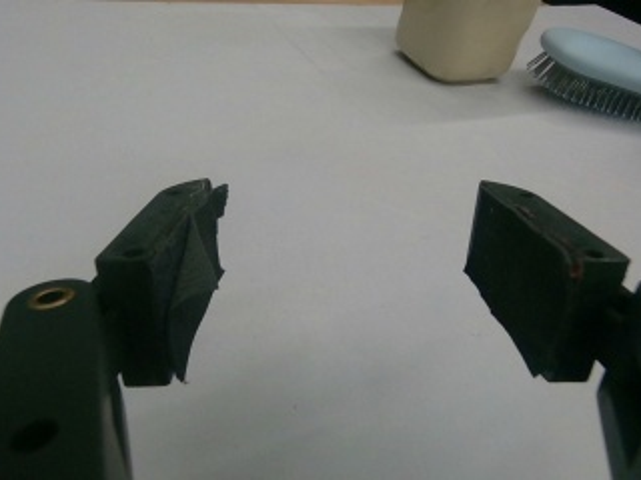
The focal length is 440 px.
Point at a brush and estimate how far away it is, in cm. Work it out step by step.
Position in the image: (591, 71)
Endpoints: (600, 110), (622, 44)
Size in the image = sqrt((622 - 600)^2 + (110 - 44)^2) = 70 px
True size: about 5.2 cm
Distance = focal length * true size / size in the image = 440 * 5.2 / 70 = 32.7 cm
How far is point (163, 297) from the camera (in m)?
0.080
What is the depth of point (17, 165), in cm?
20.0
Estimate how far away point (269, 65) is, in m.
0.323
